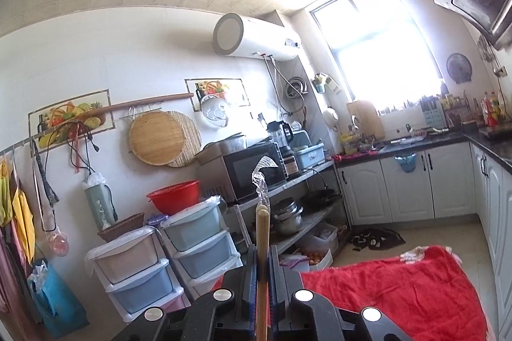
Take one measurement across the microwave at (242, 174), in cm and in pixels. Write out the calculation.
Actual size ≈ 27.5 cm
Endpoints: (235, 152), (250, 199)
Size in pixels = √((250 − 235)² + (199 − 152)²) = 49 px
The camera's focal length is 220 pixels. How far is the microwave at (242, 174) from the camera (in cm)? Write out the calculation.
Depth = focal length × actual size ÷ size in pixels = 220 × 27.5 ÷ 49 = 123.5 cm
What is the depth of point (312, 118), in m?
2.187
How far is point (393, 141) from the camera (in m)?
1.849
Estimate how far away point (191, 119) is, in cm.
144.1
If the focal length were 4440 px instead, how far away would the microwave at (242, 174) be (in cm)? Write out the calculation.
Depth = focal length × actual size ÷ size in pixels = 4440 × 27.5 ÷ 49 = 2491.8 cm
